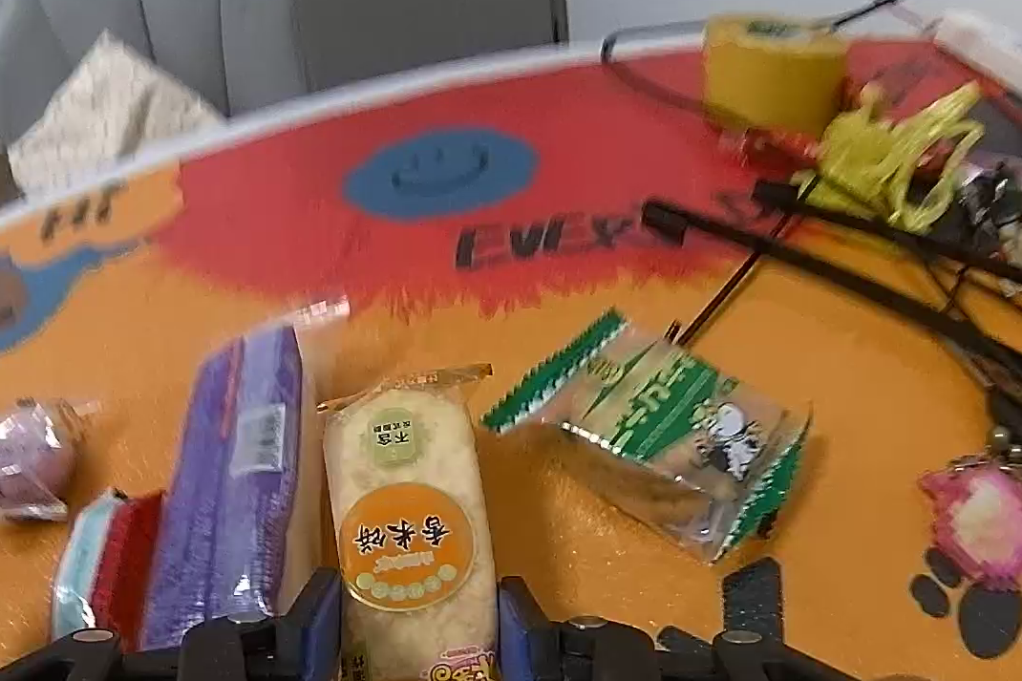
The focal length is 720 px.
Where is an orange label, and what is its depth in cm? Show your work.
Location: (405, 539)
Edge pixels: (340, 554), (473, 539)
Span in the image = sqrt((473 - 340)^2 + (554 - 539)^2) = 134 px
Real span: about 2.7 cm
Distance = focal length * real span / span in the image = 720 * 2.7 / 134 = 14.5 cm
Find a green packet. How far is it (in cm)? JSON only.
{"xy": [687, 448], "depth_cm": 17.9}
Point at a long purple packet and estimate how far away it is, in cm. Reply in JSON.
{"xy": [257, 500], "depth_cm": 18.5}
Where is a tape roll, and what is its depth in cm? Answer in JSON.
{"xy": [777, 74], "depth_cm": 29.0}
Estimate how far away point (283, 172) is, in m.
0.368
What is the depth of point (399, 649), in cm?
13.0
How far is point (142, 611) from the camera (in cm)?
17.8
